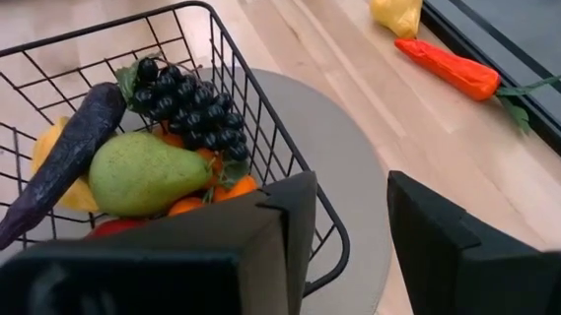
Operator: Which way — left or right — should the gripper slide to avoid the green pear?
Robot: right
Operator: Is the long red-orange carrot or the eggplant located farther from the gripper's fingertips?
Robot: the long red-orange carrot
Operator: To get the long red-orange carrot over to the green pear, would it have to move closer to the camera or farther from the camera?
Robot: closer
Operator: Which vertical direction in the image is the eggplant from the green pear? Answer up or down.
Robot: up
